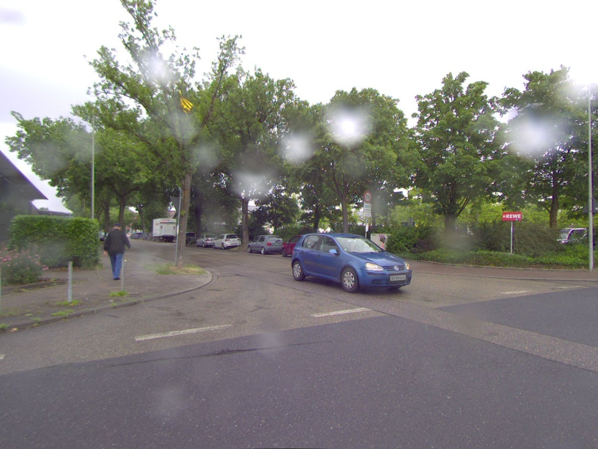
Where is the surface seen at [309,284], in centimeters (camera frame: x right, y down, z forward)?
(28, 159, 1018)

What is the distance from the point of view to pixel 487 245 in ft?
66.5

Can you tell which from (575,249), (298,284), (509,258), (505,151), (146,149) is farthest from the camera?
(505,151)

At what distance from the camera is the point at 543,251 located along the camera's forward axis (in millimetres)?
18143

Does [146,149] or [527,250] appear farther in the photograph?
[527,250]

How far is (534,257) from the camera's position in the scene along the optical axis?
17.1 meters

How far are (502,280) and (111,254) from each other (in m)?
12.2

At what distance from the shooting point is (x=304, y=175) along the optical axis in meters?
18.5

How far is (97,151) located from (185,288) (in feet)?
62.0

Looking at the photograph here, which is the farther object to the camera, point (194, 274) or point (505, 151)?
point (505, 151)

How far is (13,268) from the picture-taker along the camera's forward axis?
905 centimetres

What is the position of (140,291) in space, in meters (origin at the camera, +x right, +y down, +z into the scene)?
(-3.76, 1.52, 8.59)

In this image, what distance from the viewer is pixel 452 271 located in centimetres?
1512

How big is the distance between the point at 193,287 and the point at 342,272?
4.04m

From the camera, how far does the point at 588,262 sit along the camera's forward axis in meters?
17.7

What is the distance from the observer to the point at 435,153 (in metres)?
22.4

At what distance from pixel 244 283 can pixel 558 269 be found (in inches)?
532

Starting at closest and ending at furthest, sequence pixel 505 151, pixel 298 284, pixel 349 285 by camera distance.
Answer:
1. pixel 349 285
2. pixel 298 284
3. pixel 505 151

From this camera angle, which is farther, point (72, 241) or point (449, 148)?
point (449, 148)

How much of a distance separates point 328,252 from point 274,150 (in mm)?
21018

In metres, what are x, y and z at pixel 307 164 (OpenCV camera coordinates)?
(0.40, -2.78, 17.68)

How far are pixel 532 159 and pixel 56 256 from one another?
25106 mm

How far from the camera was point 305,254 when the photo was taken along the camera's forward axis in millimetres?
11157
